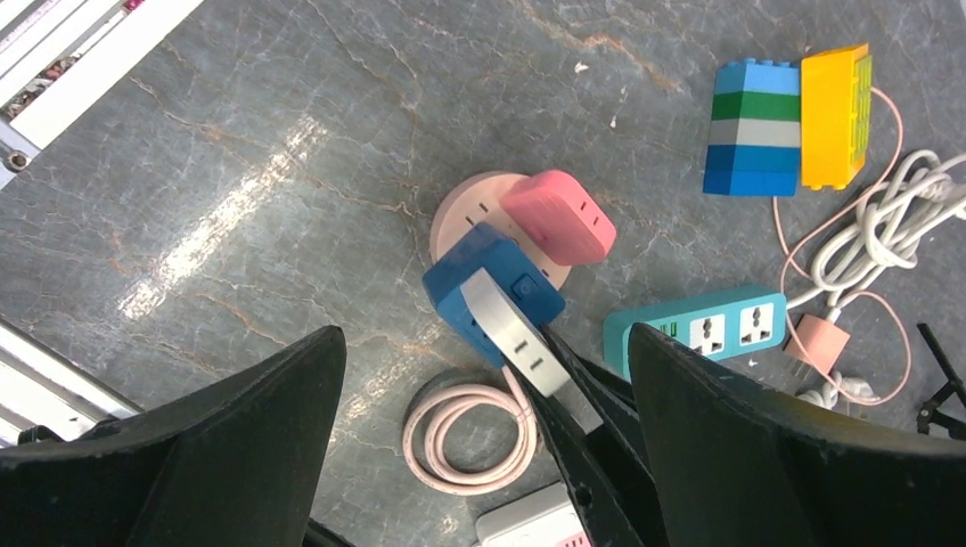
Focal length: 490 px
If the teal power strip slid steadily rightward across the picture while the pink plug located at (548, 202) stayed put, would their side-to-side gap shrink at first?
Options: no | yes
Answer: no
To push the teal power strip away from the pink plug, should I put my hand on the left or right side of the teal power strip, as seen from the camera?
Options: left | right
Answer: left
